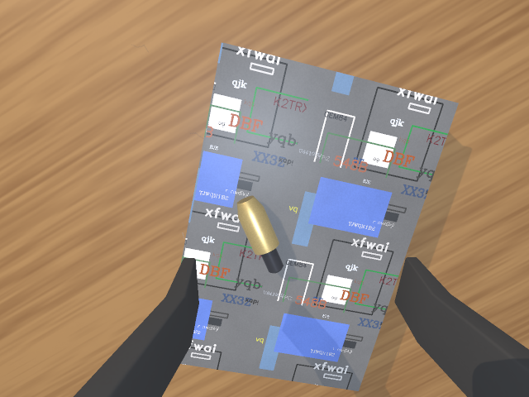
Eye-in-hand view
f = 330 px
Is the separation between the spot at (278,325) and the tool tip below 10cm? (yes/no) yes
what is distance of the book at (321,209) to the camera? In camera coordinates, the book at (321,209) has a depth of 17.5cm.
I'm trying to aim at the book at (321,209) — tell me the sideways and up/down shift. In its own frame, the gripper should go toward the book at (321,209) by 1.8cm right and 0.7cm up.
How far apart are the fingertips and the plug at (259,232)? The straight-line distance between the gripper tips and the plug at (259,232) is 3.7cm.
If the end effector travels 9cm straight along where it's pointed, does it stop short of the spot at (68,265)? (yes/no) no
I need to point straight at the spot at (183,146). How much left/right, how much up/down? For the TCP to aim directly at the spot at (183,146), the required in-plane correction is 5.8cm left and 3.3cm up.
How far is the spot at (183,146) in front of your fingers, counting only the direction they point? Looking down the gripper's axis, the fingertips are behind the spot at (183,146) by 8.2cm.
